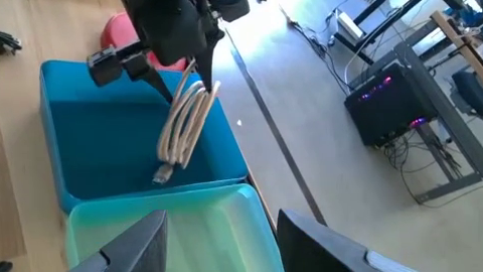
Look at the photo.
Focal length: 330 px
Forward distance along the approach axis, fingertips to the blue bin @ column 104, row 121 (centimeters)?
36.3 cm
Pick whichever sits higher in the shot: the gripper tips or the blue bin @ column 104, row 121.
The blue bin @ column 104, row 121
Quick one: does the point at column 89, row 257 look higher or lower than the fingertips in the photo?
Lower
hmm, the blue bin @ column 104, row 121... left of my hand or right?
Left
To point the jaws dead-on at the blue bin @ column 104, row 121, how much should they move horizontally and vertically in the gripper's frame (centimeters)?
Left: 14.2 cm; down: 4.7 cm
